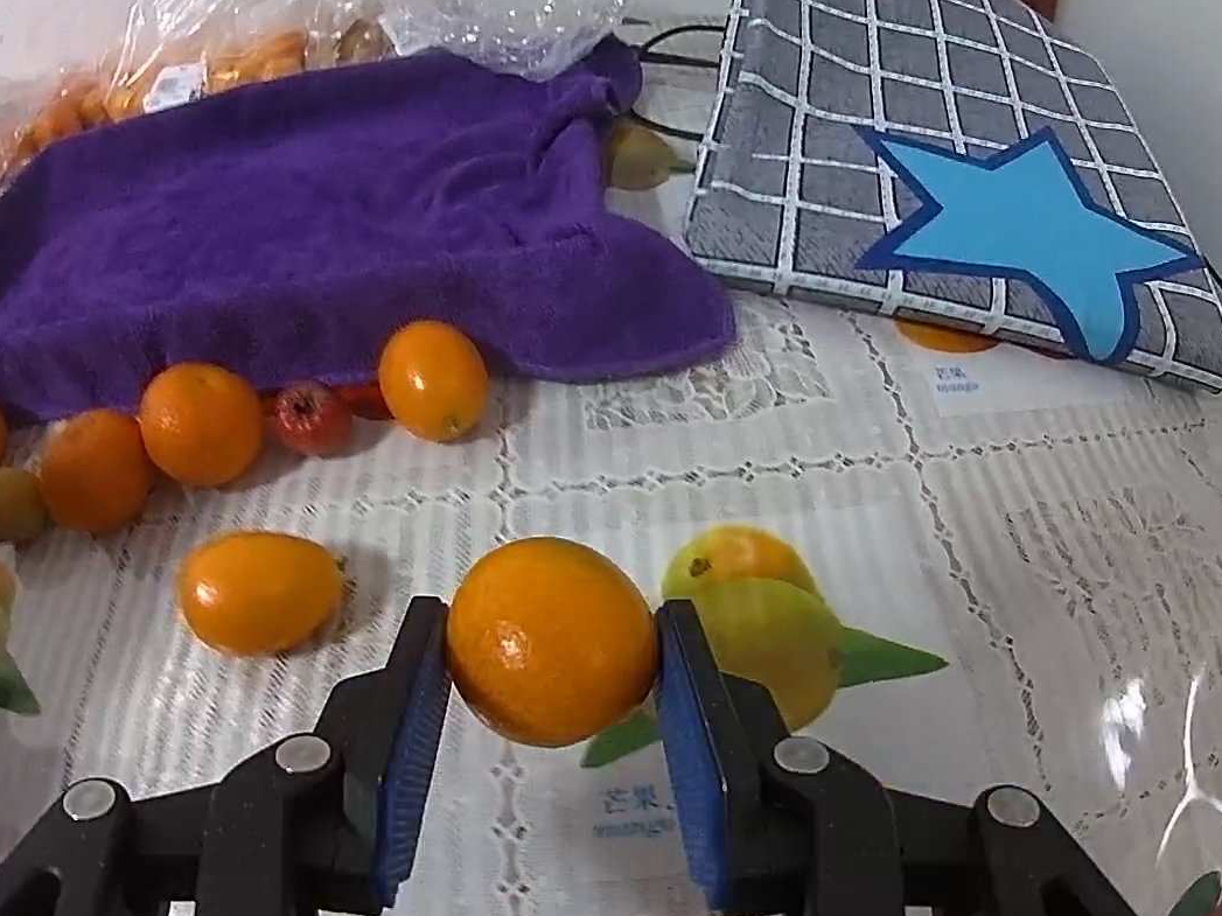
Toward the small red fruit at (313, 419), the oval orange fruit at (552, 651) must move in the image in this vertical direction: up.
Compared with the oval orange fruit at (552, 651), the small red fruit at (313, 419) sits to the left in the photo.
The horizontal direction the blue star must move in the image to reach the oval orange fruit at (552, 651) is left.
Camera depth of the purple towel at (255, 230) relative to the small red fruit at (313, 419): farther.
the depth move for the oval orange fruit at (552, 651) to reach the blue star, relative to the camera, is farther
